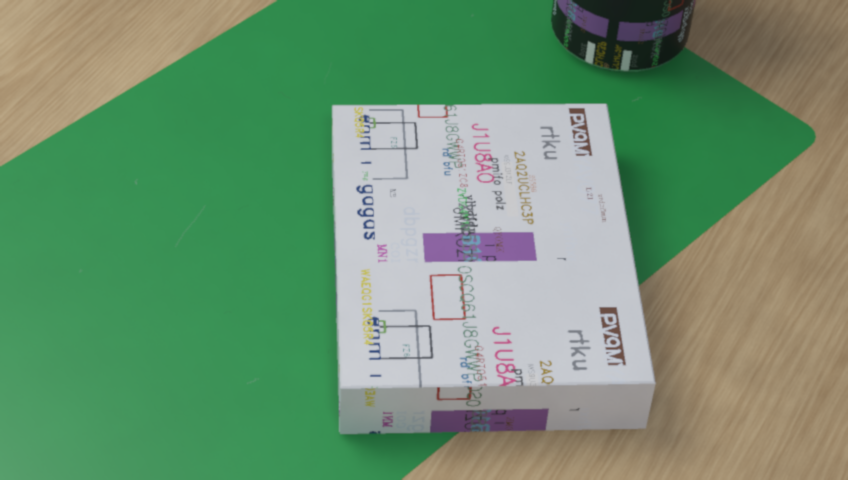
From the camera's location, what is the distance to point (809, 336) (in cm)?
84.9

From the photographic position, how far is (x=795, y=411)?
82.0 cm

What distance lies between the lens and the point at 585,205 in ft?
2.797

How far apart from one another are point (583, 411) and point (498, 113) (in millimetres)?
169

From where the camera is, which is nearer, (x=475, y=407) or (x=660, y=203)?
(x=475, y=407)

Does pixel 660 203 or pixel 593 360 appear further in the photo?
pixel 660 203

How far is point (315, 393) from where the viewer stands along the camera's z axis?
0.815m

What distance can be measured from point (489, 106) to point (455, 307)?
0.426 feet

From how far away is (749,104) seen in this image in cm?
95.3

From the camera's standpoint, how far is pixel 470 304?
2.654 ft

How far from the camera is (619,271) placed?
2.709ft

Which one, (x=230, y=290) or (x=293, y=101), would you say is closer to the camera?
(x=230, y=290)

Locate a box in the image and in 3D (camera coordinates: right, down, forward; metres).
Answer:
(484, 271), at (0.027, 0.014, 0.822)

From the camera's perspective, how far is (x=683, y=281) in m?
0.869

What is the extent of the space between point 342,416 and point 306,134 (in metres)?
0.188

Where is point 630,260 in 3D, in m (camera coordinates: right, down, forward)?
(0.093, 0.009, 0.831)

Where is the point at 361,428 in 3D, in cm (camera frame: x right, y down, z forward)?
(-2.7, 8.2, 79.7)

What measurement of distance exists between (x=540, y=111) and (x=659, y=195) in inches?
2.87
